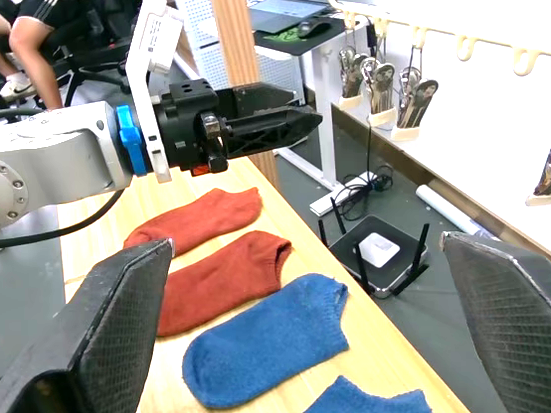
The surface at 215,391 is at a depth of fourteen inches.
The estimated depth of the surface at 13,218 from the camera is nine inches.
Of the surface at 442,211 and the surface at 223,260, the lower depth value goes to the surface at 223,260.
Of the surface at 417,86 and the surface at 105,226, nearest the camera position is the surface at 417,86.
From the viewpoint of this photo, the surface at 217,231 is twenty inches away.
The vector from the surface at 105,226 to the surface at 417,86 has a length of eighteen inches.
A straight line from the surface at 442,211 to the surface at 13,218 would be forty-nine inches long.
